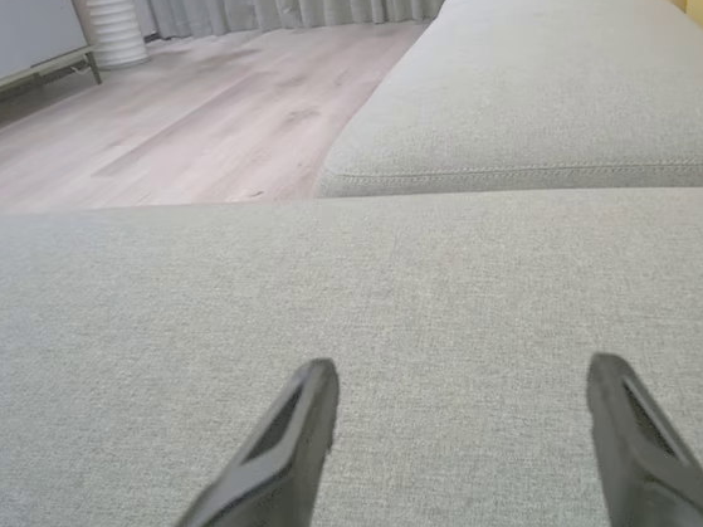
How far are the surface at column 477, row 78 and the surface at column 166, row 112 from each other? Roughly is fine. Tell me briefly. Close to 193 cm.
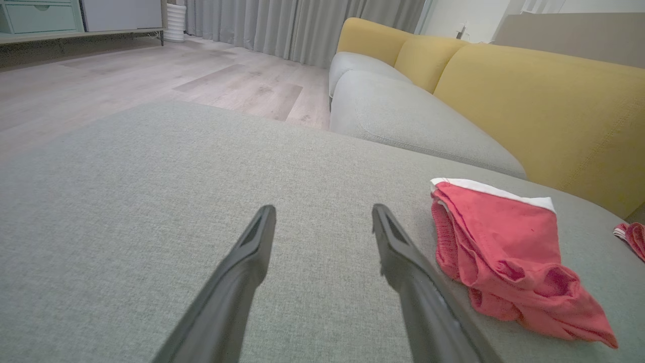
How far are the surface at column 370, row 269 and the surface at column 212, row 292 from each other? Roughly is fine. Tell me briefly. Close to 17 cm.
